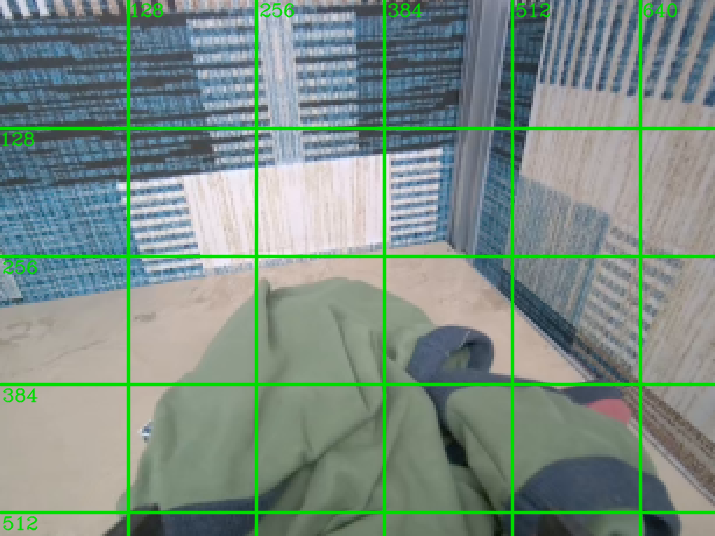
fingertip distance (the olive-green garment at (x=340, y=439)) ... 2.1 inches
